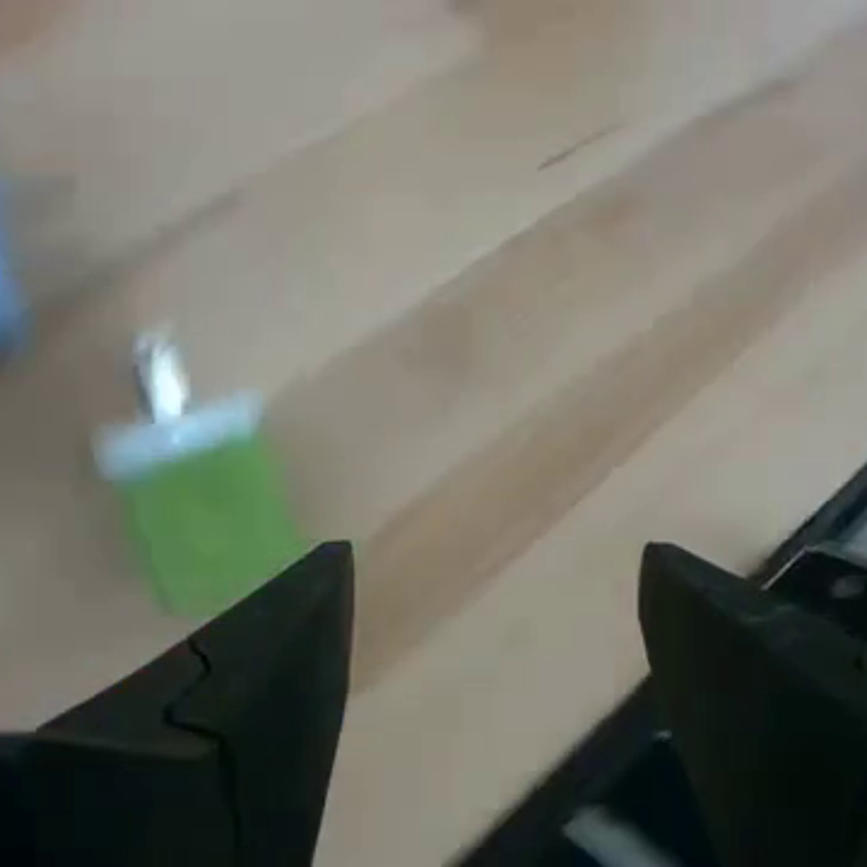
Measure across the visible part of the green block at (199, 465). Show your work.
Real size ≈ 2.9 cm
Endpoints: (124, 498), (264, 438)
Size in pixels = √((264 − 124)² + (498 − 438)²) = 152 px
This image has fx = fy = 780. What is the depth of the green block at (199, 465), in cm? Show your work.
Distance = focal length × real size / size in pixels = 780 × 2.9 / 152 = 14.9 cm
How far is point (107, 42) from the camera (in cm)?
16.6
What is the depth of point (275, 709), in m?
0.07
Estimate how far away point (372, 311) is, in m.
0.20
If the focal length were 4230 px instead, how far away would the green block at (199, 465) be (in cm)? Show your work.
Distance = focal length × real size / size in pixels = 4230 × 2.9 / 152 = 80.7 cm
